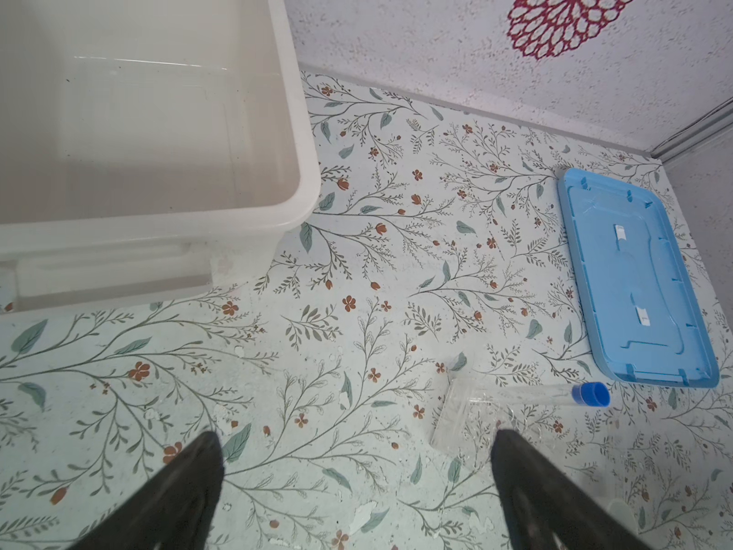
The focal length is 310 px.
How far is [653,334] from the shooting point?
490 mm

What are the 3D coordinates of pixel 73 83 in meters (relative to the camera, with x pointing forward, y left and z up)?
(0.338, 0.329, 0.201)

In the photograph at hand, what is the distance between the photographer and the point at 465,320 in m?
0.399

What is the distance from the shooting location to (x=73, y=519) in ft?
0.770

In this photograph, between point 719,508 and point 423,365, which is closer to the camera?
point 423,365

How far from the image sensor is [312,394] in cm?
31.5

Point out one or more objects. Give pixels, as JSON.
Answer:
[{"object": "clear plastic rack", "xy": [448, 414]}]

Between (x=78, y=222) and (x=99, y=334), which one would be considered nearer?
(x=78, y=222)

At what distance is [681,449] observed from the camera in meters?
0.442

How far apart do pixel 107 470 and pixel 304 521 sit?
0.169 metres

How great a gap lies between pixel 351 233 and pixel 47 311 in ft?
0.913

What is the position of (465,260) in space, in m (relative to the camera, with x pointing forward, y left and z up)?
(0.429, -0.136, 0.019)

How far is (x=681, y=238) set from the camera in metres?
0.608

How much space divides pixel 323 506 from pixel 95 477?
0.620 ft

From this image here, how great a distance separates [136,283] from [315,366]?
18.7 cm

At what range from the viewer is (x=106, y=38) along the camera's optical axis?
33.9cm

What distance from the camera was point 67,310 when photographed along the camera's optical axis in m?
0.166

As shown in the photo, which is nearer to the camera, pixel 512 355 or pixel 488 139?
pixel 512 355
